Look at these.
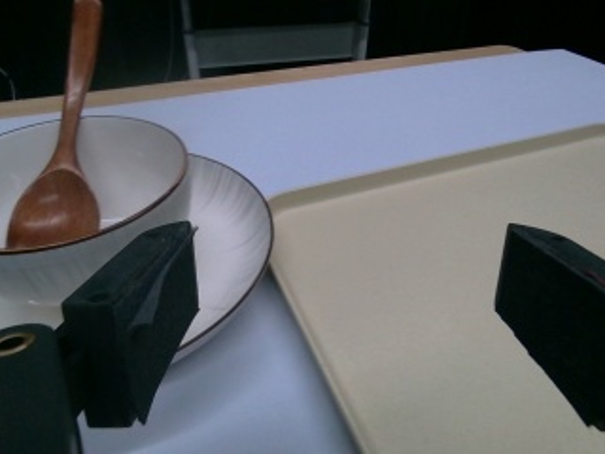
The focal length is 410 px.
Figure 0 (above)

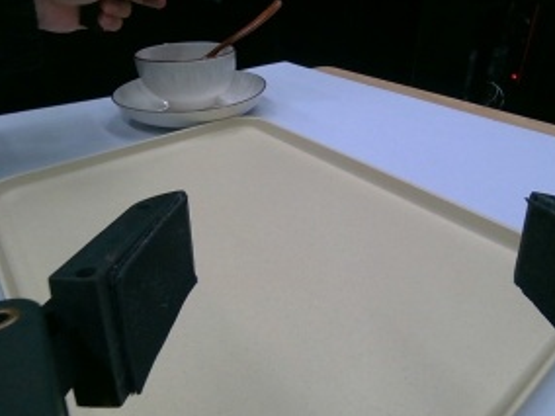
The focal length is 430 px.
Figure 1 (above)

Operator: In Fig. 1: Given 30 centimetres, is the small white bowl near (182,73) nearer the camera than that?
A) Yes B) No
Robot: B
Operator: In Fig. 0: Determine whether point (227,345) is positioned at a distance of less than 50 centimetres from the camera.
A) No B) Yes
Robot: B
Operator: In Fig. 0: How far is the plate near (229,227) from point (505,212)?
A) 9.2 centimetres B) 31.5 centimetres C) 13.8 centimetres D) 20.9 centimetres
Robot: D
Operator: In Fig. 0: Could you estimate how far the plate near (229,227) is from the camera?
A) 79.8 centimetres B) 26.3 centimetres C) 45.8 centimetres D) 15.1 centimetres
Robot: B
